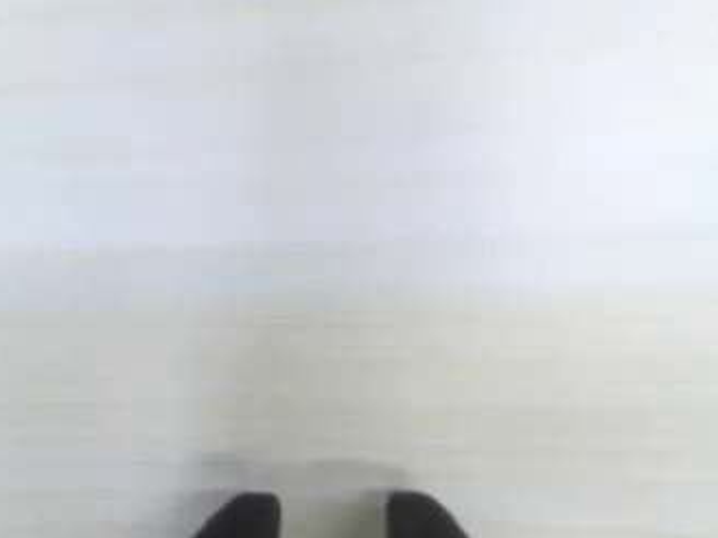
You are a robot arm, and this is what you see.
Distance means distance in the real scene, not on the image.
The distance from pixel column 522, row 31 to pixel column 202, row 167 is 5.9 cm.
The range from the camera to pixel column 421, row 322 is 13.6 cm.
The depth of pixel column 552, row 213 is 13.5 cm.
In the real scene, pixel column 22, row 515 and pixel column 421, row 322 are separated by 8.1 cm, point to point.
